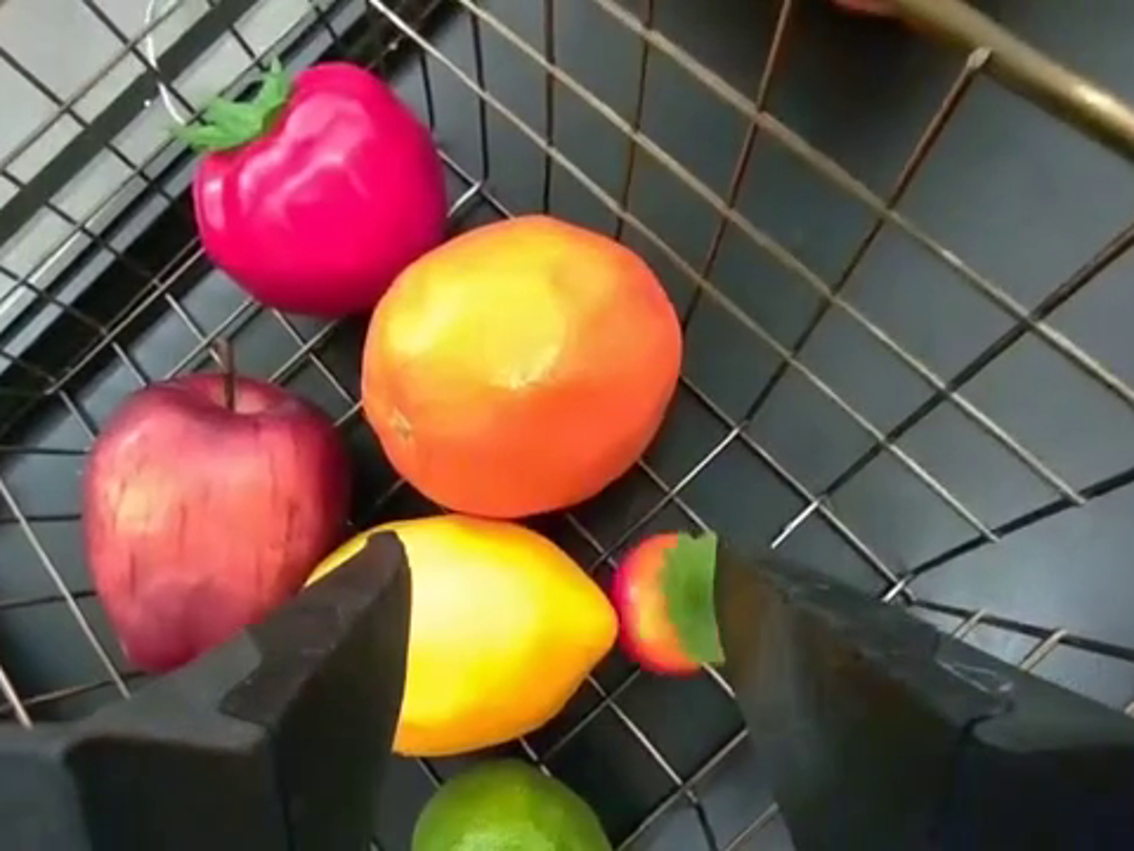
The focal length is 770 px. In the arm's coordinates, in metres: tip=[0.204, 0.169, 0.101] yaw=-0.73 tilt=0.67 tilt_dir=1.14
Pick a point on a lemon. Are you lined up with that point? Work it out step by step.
Lemon: at (485, 625)
Spot straight below the gripper: (611, 601)
Gap right in the image: about -0.027 m
Gap up in the image: about -0.006 m
Image right, in the arm's axes = (cos(yaw), sin(yaw)) = (cos(-0.73), sin(-0.73)) = (0.745, -0.667)
Image up, in the arm's axes = (-sin(yaw), cos(yaw)) = (0.667, 0.745)
Move = gap right * image right + gap up * image up = -0.027 * (0.745, -0.667) + (-0.006) * (0.667, 0.745) = (-0.024, 0.014) m
New position = tip + move = (0.204, 0.169) + (-0.024, 0.014) = (0.180, 0.183) m
Distance to move = sqrt((-0.024)^2 + 0.014^2) = 0.028 m
Lined up (within 0.02 m)? 0.028 >= 0.02, so no
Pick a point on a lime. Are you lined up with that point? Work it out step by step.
Lime: at (511, 811)
Spot straight below the gripper: (611, 601)
Gap right in the image: about -0.024 m
Gap up in the image: about -0.045 m
Image right, in the arm's axes = (cos(yaw), sin(yaw)) = (cos(-0.73), sin(-0.73)) = (0.745, -0.667)
Image up, in the arm's axes = (-sin(yaw), cos(yaw)) = (0.667, 0.745)
Move = gap right * image right + gap up * image up = -0.024 * (0.745, -0.667) + (-0.045) * (0.667, 0.745) = (-0.048, -0.018) m
New position = tip + move = (0.204, 0.169) + (-0.048, -0.018) = (0.156, 0.151) m
Distance to move = sqrt((-0.048)^2 + (-0.018)^2) = 0.051 m
Lined up (within 0.02 m)? 0.051 >= 0.02, so no
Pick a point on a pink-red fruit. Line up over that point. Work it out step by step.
Pink-red fruit: at (320, 185)
Spot straight below the gripper: (611, 601)
Gap right in the image: about -0.068 m
Gap up in the image: about 0.103 m
Image right, in the arm's axes = (cos(yaw), sin(yaw)) = (cos(-0.73), sin(-0.73)) = (0.745, -0.667)
Image up, in the arm's axes = (-sin(yaw), cos(yaw)) = (0.667, 0.745)
Move = gap right * image right + gap up * image up = -0.068 * (0.745, -0.667) + 0.103 * (0.667, 0.745) = (0.018, 0.122) m
New position = tip + move = (0.204, 0.169) + (0.018, 0.122) = (0.222, 0.291) m
Distance to move = sqrt(0.018^2 + 0.122^2) = 0.123 m
Lined up already (within 0.02 m)? 0.123 >= 0.02, so no
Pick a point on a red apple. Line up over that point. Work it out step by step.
Red apple: at (211, 514)
Spot straight below the gripper: (611, 601)
Gap right in the image: about -0.088 m
Gap up in the image: about 0.019 m
Image right, in the arm's axes = (cos(yaw), sin(yaw)) = (cos(-0.73), sin(-0.73)) = (0.745, -0.667)
Image up, in the arm's axes = (-sin(yaw), cos(yaw)) = (0.667, 0.745)
Move = gap right * image right + gap up * image up = -0.088 * (0.745, -0.667) + 0.019 * (0.667, 0.745) = (-0.053, 0.073) m
New position = tip + move = (0.204, 0.169) + (-0.053, 0.073) = (0.151, 0.242) m
Distance to move = sqrt((-0.053)^2 + 0.073^2) = 0.090 m
Lined up already (within 0.02 m)? 0.090 >= 0.02, so no
